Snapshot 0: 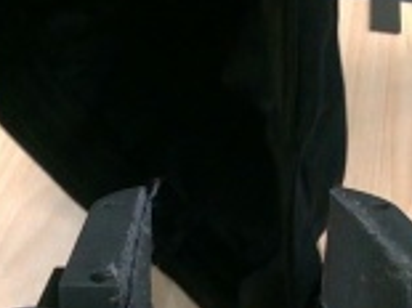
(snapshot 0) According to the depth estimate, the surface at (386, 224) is 9.1 cm from the camera.
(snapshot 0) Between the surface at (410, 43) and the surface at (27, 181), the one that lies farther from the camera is the surface at (410, 43).
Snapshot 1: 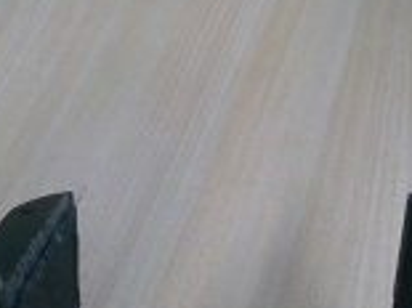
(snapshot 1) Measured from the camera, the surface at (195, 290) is 15.1 cm away.
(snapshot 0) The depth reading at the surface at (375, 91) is 37.8 cm.
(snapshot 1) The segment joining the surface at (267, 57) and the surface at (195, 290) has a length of 8.5 cm.
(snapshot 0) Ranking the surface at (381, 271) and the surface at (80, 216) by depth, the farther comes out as the surface at (80, 216).
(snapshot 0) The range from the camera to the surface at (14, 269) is 28.6 cm.
